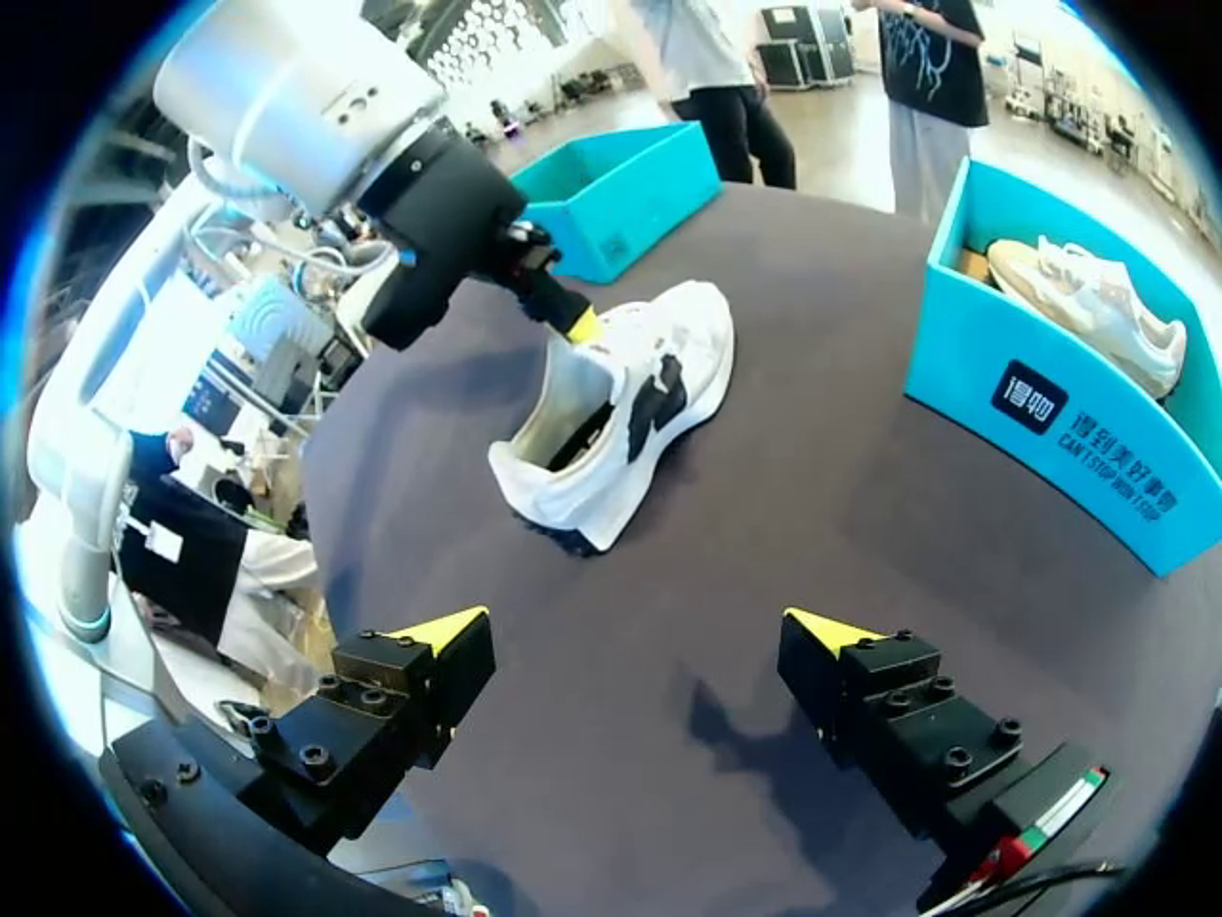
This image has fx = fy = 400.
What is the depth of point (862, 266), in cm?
38.5
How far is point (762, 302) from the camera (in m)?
0.408
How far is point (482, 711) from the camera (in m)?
0.303
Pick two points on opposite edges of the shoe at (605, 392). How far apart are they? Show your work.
Physical size ≈ 12.9 cm
Edges: (549, 348), (669, 442)
Apparent size = √((669 - 549)² + (442 - 348)²) = 152 px
